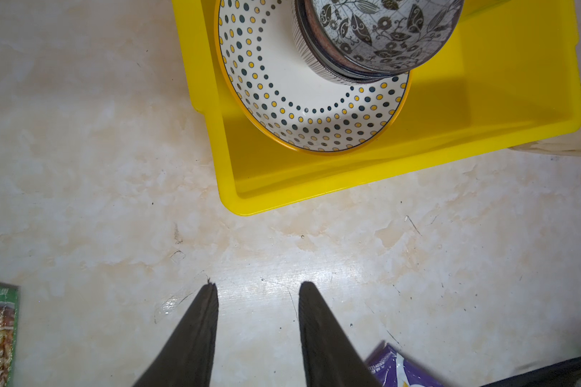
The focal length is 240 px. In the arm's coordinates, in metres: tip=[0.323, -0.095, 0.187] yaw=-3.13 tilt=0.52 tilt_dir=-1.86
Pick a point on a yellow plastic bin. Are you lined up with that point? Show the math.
Yellow plastic bin: pixel (228, 165)
Spot straight below the gripper: (226, 215)
Error right in the image ≈ -0.005 m
Error up in the image ≈ 0.051 m
Image right, in the arm's axes = (cos(yaw), sin(yaw)) = (cos(-3.13), sin(-3.13)) = (-1.000, -0.012)
Image up, in the arm's axes = (-sin(yaw), cos(yaw)) = (0.012, -1.000)
Move = error right × image right + error up × image up = -0.005 × (-1.000, -0.012) + 0.051 × (0.012, -1.000) = (0.006, -0.051) m
New position = tip + move = (0.323, -0.095) + (0.006, -0.051) = (0.329, -0.146) m
Distance to move = √(0.006² + (-0.051)²) = 0.051 m
Lined up (within 0.02 m)? 0.051 ≥ 0.02, so no
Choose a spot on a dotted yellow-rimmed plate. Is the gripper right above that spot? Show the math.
Dotted yellow-rimmed plate: pixel (261, 79)
Spot straight below the gripper: (226, 215)
Error right in the image ≈ 0.032 m
Error up in the image ≈ 0.132 m
Image right, in the arm's axes = (cos(yaw), sin(yaw)) = (cos(-3.13), sin(-3.13)) = (-1.000, -0.012)
Image up, in the arm's axes = (-sin(yaw), cos(yaw)) = (0.012, -1.000)
Move = error right × image right + error up × image up = 0.032 × (-1.000, -0.012) + 0.132 × (0.012, -1.000) = (-0.030, -0.132) m
New position = tip + move = (0.323, -0.095) + (-0.030, -0.132) = (0.293, -0.227) m
Distance to move = √((-0.030)² + (-0.132)²) = 0.135 m
Lined up (within 0.02 m)? 0.135 ≥ 0.02, so no
